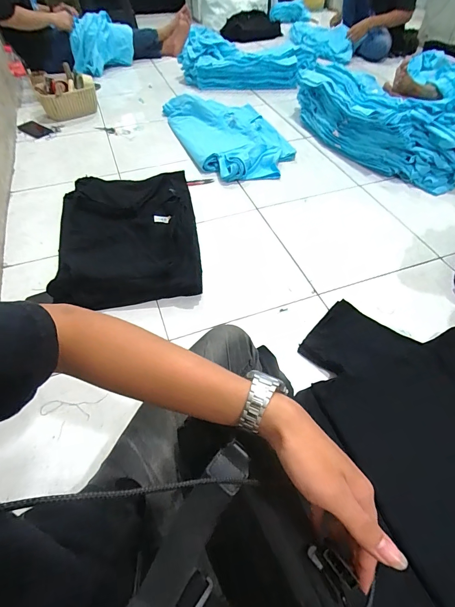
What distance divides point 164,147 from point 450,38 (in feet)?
6.62

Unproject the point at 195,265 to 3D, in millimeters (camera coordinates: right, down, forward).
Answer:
(-83, -97, 842)

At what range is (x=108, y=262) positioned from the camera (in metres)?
0.82

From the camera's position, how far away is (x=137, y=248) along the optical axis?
2.861 ft

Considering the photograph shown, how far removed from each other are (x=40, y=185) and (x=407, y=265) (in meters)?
1.22

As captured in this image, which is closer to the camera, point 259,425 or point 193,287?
point 259,425

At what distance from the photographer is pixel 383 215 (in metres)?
1.02

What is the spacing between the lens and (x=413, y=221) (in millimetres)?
1001

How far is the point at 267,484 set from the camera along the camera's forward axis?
34.1 cm

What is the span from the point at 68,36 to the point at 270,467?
2.45 meters

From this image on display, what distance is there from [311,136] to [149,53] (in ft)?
4.40

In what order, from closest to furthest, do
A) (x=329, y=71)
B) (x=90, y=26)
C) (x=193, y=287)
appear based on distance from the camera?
1. (x=193, y=287)
2. (x=329, y=71)
3. (x=90, y=26)

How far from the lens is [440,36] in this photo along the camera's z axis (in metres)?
2.00

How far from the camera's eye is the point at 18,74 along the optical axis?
1500mm

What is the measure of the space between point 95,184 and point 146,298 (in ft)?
1.54

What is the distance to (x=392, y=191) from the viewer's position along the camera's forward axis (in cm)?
110.4

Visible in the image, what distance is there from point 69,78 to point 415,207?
152.5 cm

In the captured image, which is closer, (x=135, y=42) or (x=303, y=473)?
(x=303, y=473)

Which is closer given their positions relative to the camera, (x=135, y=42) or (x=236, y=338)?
(x=236, y=338)

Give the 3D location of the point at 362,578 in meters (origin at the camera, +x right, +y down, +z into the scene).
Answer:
(0.117, 0.238, 0.282)

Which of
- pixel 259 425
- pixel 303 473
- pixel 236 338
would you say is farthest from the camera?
pixel 236 338

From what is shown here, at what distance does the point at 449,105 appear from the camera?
102.7cm

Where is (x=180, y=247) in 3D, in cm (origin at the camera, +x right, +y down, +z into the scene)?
(-12.7, -15.0, 88.2)
